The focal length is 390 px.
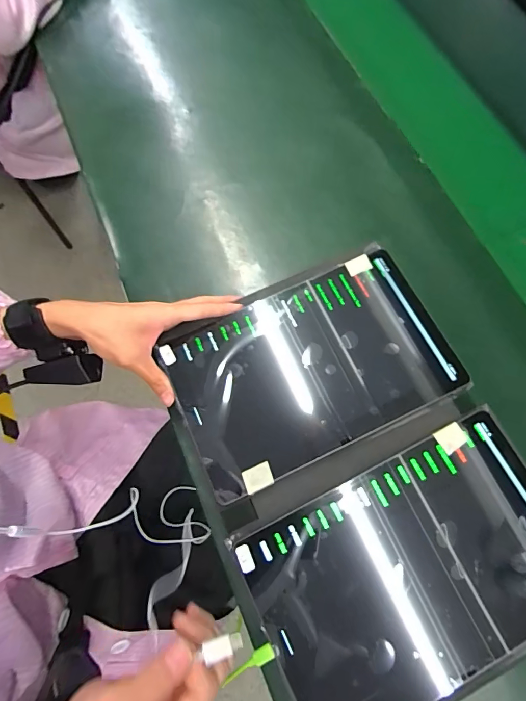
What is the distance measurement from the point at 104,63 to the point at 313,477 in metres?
0.67

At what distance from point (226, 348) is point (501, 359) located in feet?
0.93

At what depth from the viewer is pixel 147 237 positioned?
0.49 metres

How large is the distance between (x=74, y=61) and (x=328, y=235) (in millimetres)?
493

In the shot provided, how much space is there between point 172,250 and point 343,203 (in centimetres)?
21.3

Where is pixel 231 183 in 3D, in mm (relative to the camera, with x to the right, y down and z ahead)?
(-36, -205, 510)

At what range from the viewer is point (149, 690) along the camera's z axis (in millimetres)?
215

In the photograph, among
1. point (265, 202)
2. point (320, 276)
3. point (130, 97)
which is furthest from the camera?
point (130, 97)

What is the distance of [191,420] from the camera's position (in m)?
0.37

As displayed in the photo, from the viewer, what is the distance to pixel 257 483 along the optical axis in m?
0.34

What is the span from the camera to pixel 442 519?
30.4 cm

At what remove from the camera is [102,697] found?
0.22 metres

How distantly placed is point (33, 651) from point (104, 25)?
0.81 metres

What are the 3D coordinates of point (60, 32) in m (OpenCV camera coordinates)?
(-0.302, -0.481, 0.666)

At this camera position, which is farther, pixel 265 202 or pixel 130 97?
pixel 130 97

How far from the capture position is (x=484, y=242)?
0.44 m

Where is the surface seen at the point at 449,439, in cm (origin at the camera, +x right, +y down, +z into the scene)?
(16.6, 7.9, 32.9)

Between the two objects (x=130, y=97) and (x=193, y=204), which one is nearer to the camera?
(x=193, y=204)

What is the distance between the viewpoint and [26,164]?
96.4 centimetres

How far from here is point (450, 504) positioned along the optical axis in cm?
30.8

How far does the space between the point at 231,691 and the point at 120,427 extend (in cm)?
76.4

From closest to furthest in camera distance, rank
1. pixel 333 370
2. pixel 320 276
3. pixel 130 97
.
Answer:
pixel 333 370 < pixel 320 276 < pixel 130 97

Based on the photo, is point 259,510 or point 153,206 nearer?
point 259,510
